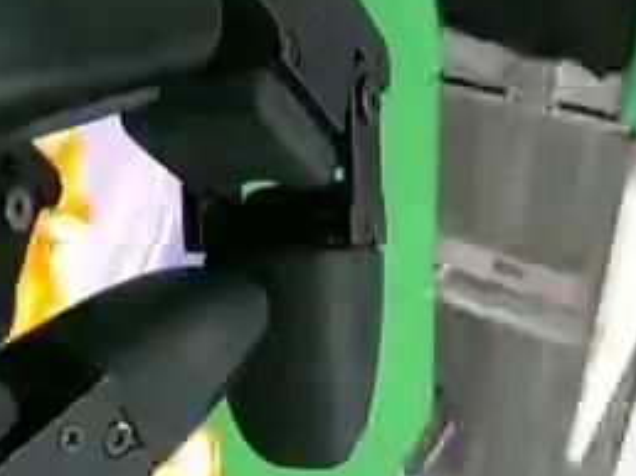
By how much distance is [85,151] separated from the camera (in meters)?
0.345

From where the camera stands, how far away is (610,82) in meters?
1.108

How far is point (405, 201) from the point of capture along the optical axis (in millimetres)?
658

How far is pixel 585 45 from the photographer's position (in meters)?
1.078

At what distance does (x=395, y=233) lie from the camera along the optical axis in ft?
2.161

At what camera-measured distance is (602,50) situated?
42.27 inches

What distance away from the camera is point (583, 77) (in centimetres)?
112.3

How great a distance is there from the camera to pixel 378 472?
0.778 metres

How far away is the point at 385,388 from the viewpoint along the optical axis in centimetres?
73.8
